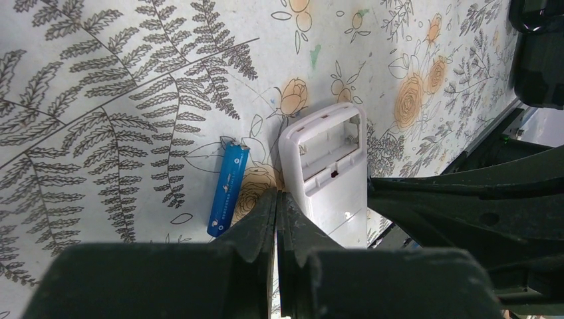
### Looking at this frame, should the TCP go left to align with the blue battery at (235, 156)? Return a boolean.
true

